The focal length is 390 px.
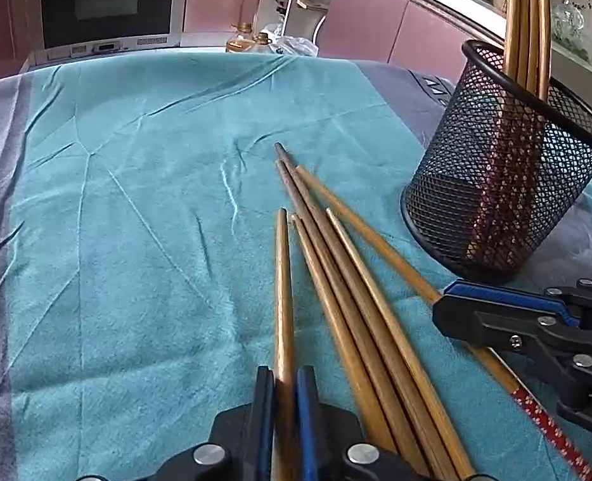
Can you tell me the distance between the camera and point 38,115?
0.191 meters

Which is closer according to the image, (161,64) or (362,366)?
(362,366)

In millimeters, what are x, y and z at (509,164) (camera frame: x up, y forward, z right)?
(33, 140, 87)

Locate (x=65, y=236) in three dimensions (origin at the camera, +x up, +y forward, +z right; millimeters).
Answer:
(4, 143, -96)

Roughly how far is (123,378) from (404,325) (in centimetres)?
10.9

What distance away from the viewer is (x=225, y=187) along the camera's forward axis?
0.184m

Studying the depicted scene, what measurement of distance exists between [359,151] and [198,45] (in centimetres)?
229.1

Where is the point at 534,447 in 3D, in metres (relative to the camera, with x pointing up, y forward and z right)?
(-0.082, 0.122, 0.100)

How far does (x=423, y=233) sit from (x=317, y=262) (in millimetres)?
61

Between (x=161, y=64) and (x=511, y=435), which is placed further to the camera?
(x=161, y=64)

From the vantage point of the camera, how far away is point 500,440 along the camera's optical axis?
0.404 feet

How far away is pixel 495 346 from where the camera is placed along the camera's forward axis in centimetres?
12.4

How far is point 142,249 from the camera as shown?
0.149 meters

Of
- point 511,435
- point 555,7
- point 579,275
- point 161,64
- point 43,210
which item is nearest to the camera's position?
point 511,435

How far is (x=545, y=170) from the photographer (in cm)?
13.3

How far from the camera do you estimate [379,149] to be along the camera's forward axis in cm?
23.7

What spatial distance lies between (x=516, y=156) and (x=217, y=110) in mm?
172

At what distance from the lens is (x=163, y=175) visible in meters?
0.181

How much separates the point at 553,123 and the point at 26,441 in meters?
0.208

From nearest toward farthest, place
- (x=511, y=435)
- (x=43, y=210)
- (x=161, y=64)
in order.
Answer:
(x=511, y=435), (x=43, y=210), (x=161, y=64)

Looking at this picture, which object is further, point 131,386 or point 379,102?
point 379,102

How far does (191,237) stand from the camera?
0.521 feet

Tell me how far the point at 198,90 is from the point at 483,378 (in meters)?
0.233
